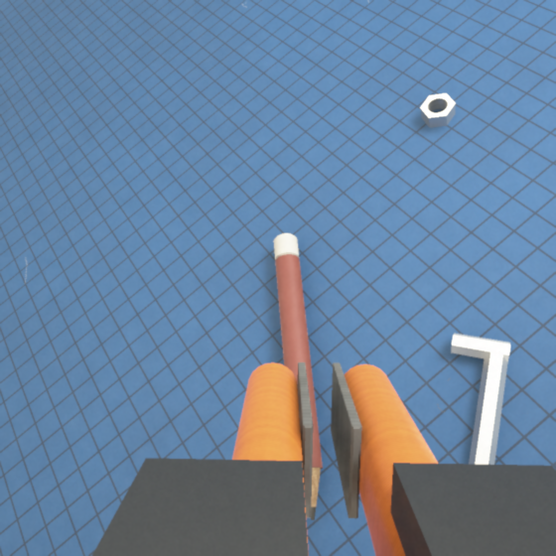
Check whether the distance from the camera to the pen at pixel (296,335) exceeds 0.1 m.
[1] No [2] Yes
2
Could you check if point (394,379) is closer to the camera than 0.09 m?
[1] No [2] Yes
1
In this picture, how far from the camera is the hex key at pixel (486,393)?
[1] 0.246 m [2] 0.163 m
2
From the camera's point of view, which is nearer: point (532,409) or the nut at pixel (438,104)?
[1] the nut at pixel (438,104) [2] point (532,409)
2
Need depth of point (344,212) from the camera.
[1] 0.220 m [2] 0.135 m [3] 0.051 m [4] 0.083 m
1
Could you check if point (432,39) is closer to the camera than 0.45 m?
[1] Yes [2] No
1
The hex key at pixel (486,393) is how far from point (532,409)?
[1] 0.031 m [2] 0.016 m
2
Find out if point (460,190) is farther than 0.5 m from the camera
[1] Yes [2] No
2
